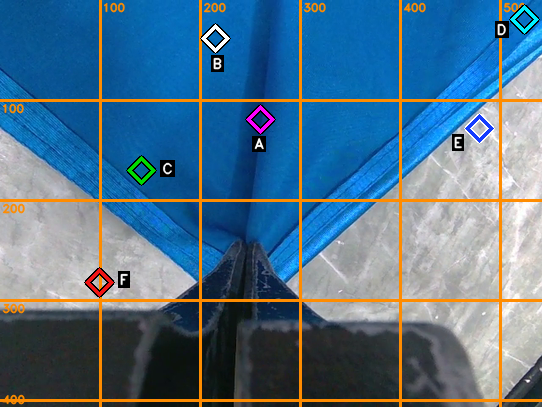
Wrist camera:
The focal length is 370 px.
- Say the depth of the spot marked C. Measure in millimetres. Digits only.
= 142
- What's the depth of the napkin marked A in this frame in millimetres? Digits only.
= 145
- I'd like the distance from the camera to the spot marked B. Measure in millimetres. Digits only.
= 132
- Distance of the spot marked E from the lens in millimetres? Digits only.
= 181
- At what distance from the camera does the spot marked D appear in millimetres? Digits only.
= 160
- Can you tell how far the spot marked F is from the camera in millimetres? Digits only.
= 158
